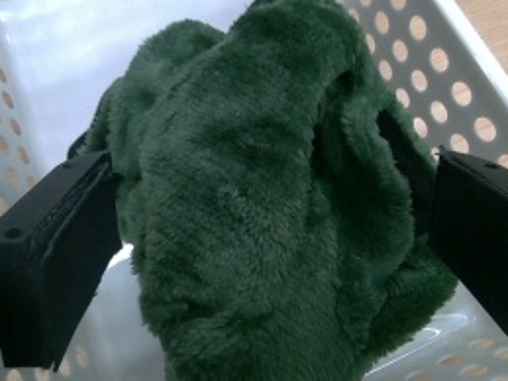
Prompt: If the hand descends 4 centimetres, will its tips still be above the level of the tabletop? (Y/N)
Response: Y

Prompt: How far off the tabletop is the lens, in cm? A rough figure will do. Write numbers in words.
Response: nineteen centimetres

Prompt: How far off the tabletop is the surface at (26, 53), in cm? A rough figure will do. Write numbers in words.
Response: zero centimetres

